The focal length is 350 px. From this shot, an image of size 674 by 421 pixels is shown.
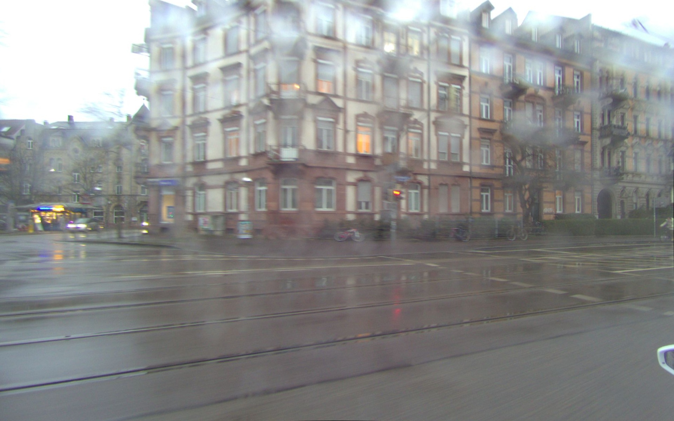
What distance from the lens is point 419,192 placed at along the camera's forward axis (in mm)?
25439

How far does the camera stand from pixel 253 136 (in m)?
23.2

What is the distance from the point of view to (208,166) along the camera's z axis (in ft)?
84.6

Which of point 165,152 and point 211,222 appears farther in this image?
point 165,152

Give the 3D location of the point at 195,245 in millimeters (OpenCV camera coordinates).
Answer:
(-7636, 1635, 18278)

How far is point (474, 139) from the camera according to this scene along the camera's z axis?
2751cm

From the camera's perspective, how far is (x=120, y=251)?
2422 centimetres

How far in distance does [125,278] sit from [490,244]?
53.8 feet

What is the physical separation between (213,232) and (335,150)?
1035 cm

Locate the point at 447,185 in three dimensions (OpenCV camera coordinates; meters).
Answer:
(8.17, -2.03, 26.15)

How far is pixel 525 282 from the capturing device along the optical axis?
799cm

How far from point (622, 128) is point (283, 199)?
3566cm

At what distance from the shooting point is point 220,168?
2512 centimetres

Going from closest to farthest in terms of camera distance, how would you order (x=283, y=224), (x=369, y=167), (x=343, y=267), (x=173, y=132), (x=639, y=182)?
(x=343, y=267), (x=283, y=224), (x=369, y=167), (x=173, y=132), (x=639, y=182)

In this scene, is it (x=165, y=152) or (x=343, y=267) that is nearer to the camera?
(x=343, y=267)

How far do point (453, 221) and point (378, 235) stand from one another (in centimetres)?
481

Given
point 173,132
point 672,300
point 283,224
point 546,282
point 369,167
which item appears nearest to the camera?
point 672,300

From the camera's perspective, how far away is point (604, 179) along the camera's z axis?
1300 inches

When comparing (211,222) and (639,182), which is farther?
(639,182)

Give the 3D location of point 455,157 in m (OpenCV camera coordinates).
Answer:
(8.96, -4.15, 26.74)

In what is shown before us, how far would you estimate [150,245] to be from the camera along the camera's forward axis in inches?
766

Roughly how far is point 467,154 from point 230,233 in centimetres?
1887

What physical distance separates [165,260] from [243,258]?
1281 centimetres
